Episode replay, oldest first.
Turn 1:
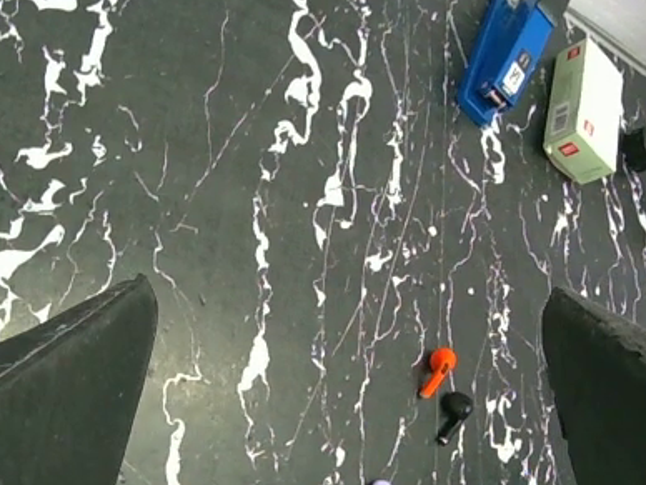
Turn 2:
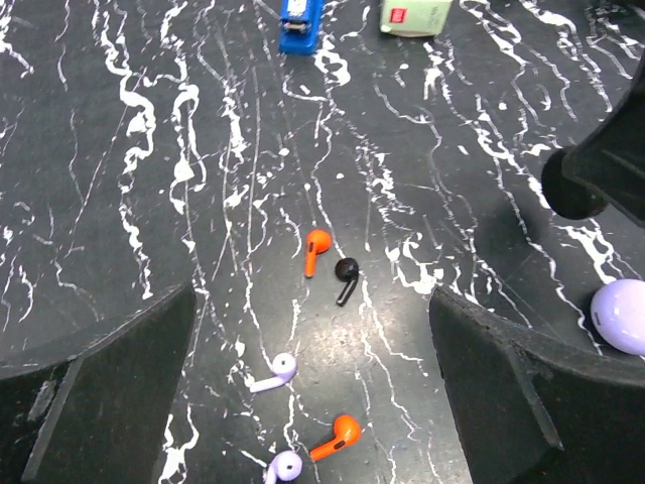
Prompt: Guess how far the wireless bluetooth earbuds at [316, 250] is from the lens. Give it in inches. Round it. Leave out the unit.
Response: 11

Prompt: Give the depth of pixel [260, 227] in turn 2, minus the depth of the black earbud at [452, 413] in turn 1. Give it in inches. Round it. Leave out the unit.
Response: -4

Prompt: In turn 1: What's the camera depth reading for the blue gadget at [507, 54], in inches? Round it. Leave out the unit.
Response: 18

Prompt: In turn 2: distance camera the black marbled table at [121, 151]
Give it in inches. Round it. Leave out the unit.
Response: 12

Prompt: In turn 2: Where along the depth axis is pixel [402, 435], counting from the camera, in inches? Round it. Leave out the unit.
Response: 10

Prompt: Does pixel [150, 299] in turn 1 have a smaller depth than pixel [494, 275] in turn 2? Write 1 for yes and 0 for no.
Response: 1

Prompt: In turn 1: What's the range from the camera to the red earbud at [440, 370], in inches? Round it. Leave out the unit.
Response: 15

